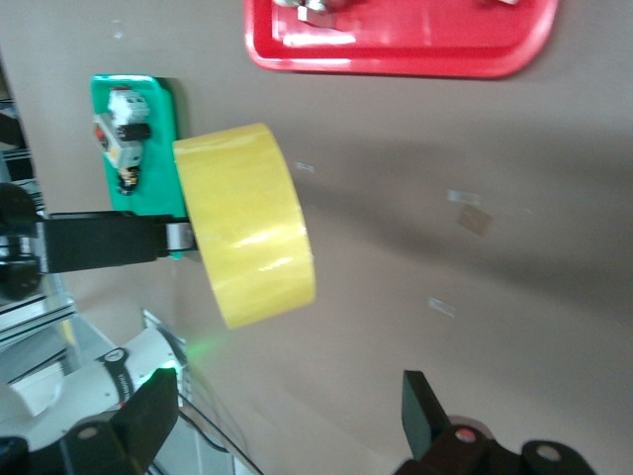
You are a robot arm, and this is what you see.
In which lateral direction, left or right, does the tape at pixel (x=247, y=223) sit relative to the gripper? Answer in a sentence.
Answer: With respect to the fingers, the tape at pixel (x=247, y=223) is located on the left.
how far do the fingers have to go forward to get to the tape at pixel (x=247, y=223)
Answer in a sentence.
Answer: Along the gripper's pointing direction, the tape at pixel (x=247, y=223) lies ahead of the fingertips by 5.9cm.
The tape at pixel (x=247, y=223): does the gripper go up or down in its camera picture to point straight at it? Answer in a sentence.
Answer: From the wrist cam's viewpoint, getting the tool on the tape at pixel (x=247, y=223) means going up.
